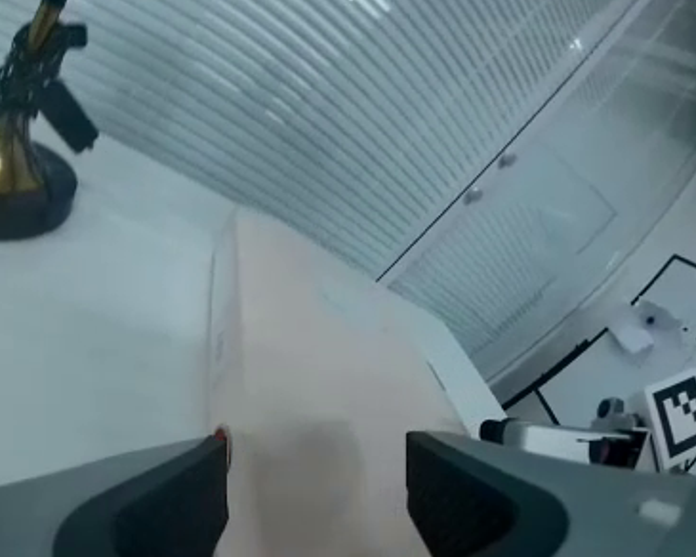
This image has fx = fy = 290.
Let me know the depth of the spot at pixel (197, 130). Tell me briefly.
Roughly 37.8 centimeters.

Need depth of the spot at pixel (439, 330) from the camera. Answer in a sentence.
I'd estimate 75.3 centimeters.

Does the gap between the lens and the spot at pixel (485, 229) exceed 40 centimeters? Reply YES or NO.
YES

Judge whether the spot at pixel (458, 359) lies more than 200 centimeters away from the camera. Reply YES or NO.
NO

Tell me the distance from the viewpoint to the spot at pixel (168, 50). Tell me briefly.
29.6 centimeters or so.

How far is the spot at pixel (485, 229) from the spot at pixel (466, 174)? Answer in a sentence.
The distance is about 17.4 centimeters.

The spot at pixel (359, 180) is how far from the camera? Answer in a sentence.
Its depth is about 52.3 centimeters.

